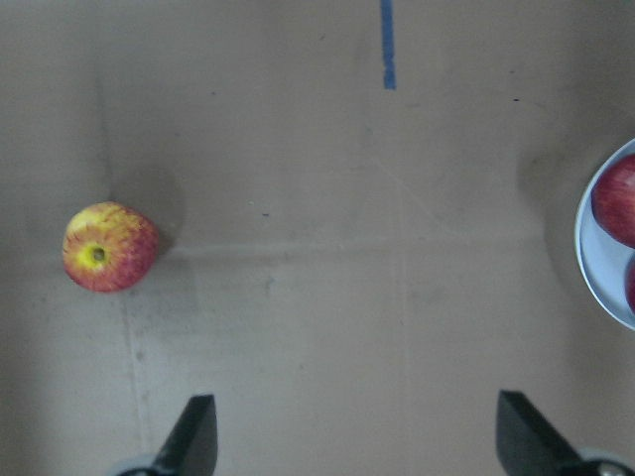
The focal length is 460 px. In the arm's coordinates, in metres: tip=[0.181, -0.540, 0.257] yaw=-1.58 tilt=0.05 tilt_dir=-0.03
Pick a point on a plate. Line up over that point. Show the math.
Plate: pixel (605, 258)
Going straight down, the gripper lands at: (335, 287)
Offset right in the image ~ 0.239 m
Offset up in the image ~ 0.021 m
Image right, in the arm's axes = (cos(yaw), sin(yaw)) = (cos(-1.58), sin(-1.58)) = (-0.009, -1.000)
Image up, in the arm's axes = (-sin(yaw), cos(yaw)) = (1.000, -0.009)
Move = offset right * image right + offset up * image up = 0.239 * (-0.009, -1.000) + 0.021 * (1.000, -0.009) = (0.019, -0.239) m
Goal = tip + move = (0.181, -0.540) + (0.019, -0.239) = (0.200, -0.779) m
Length of the move = sqrt(0.019**2 + (-0.239)**2) = 0.240 m
Already lined up (within 0.02 m)? 0.240 >= 0.02, so no
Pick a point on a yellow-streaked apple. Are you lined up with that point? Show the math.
Yellow-streaked apple: pixel (111, 242)
Going straight down, the gripper lands at: (335, 287)
Offset right in the image ~ -0.169 m
Offset up in the image ~ 0.048 m
Image right, in the arm's axes = (cos(yaw), sin(yaw)) = (cos(-1.58), sin(-1.58)) = (-0.009, -1.000)
Image up, in the arm's axes = (-sin(yaw), cos(yaw)) = (1.000, -0.009)
Move = offset right * image right + offset up * image up = -0.169 * (-0.009, -1.000) + 0.048 * (1.000, -0.009) = (0.050, 0.169) m
Goal = tip + move = (0.181, -0.540) + (0.050, 0.169) = (0.231, -0.371) m
Length of the move = sqrt(0.050**2 + 0.169**2) = 0.176 m
Lined up (within 0.02 m)? 0.176 >= 0.02, so no
